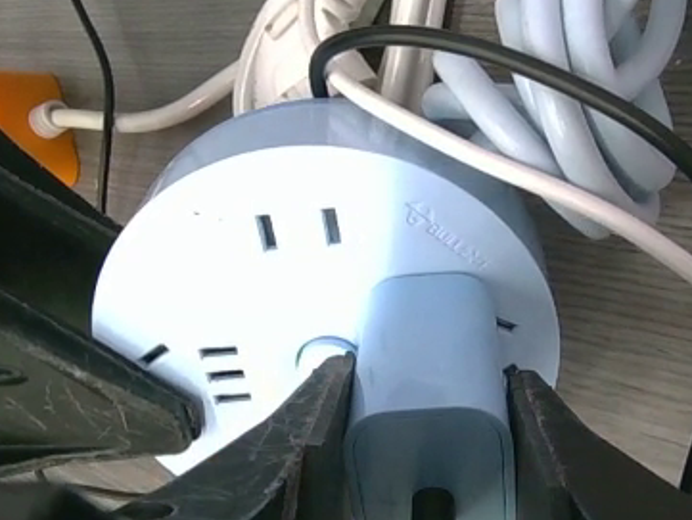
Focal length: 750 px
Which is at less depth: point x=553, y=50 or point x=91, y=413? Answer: point x=553, y=50
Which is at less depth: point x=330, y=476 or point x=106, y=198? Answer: point x=330, y=476
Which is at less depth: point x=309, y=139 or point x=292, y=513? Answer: point x=292, y=513
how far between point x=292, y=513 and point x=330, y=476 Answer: 0.9 inches
